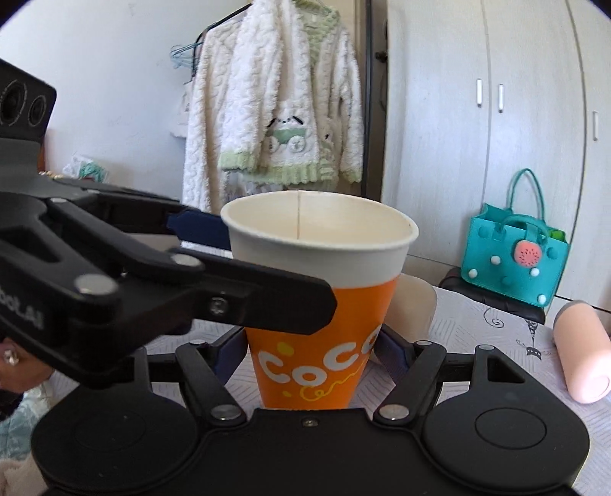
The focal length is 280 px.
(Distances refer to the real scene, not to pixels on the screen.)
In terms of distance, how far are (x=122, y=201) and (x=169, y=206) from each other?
0.029 metres

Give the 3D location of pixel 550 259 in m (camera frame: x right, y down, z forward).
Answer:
(0.625, -0.017, 0.536)

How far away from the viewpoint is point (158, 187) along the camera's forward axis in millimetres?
1266

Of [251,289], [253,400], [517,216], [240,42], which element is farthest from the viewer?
[517,216]

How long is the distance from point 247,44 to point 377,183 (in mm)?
701

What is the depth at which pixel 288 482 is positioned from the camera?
37 mm

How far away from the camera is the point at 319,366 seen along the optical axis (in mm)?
107

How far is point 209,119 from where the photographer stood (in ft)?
2.754

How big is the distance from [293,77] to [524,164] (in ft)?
2.418

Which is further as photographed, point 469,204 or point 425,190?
point 425,190

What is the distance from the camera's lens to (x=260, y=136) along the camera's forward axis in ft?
2.204

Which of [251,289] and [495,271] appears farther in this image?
[495,271]

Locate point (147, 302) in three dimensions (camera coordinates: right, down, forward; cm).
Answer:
(-3.2, 0.7, 5.0)

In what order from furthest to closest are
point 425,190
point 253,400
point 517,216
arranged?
point 425,190
point 517,216
point 253,400

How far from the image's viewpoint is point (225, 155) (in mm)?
687

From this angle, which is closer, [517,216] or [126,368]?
[126,368]

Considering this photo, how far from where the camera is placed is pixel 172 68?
1.057 metres

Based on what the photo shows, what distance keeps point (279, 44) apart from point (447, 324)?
75.3cm

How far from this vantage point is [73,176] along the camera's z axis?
0.826 meters

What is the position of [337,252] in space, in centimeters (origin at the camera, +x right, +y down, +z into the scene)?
(0.9, -0.4, 8.3)

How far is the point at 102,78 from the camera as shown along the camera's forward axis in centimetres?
81.7

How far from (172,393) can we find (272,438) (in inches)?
6.26

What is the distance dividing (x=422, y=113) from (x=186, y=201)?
2.774ft
